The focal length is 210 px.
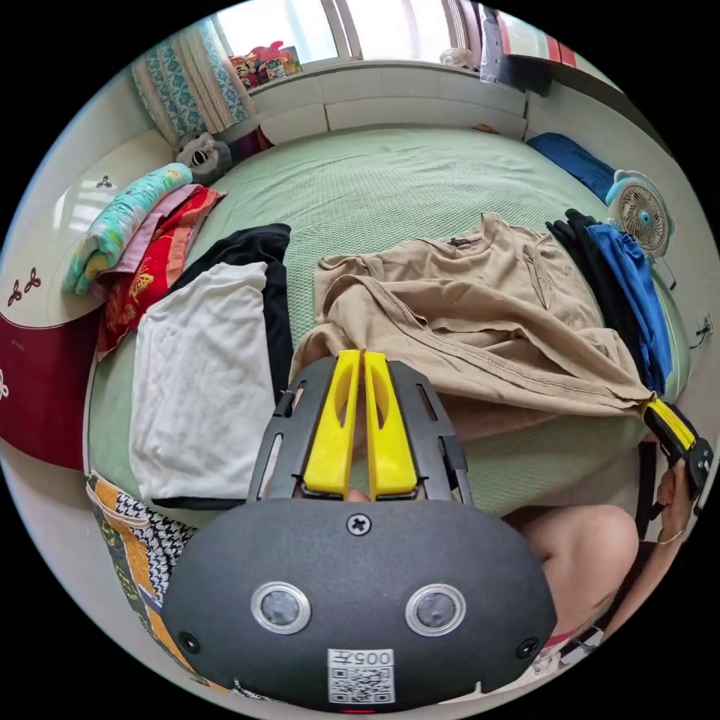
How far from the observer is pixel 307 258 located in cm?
33.0

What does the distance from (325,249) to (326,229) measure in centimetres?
6.1

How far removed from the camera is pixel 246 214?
46.1 cm

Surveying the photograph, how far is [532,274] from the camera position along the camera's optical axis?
0.269 meters

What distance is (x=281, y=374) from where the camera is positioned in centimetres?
24.1

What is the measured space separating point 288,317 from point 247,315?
0.054m

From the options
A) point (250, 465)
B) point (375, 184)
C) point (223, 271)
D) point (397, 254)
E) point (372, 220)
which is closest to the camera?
point (250, 465)

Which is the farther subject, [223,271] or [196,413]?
[223,271]

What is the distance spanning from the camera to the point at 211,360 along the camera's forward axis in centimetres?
22.7

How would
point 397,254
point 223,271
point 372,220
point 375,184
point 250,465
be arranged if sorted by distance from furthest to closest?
point 375,184, point 372,220, point 397,254, point 223,271, point 250,465

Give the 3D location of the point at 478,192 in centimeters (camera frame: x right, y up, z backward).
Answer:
(28.2, 41.6, -36.0)

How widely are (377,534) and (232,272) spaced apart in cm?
32.2

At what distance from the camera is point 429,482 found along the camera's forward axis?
63mm

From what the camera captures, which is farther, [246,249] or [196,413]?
[246,249]

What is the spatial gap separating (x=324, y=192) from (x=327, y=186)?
3.9 centimetres

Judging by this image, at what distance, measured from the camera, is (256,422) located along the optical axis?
8.78 inches

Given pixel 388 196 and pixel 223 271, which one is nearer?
pixel 223 271

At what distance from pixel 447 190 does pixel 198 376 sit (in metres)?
0.607

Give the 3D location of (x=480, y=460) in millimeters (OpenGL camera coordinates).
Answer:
(137, -113, -207)

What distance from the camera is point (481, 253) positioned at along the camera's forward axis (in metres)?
0.295

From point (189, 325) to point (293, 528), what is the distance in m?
0.323

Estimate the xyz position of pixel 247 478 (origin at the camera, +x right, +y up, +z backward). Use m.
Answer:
(-0.137, -0.135, -0.205)

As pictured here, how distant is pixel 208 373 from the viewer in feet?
0.738
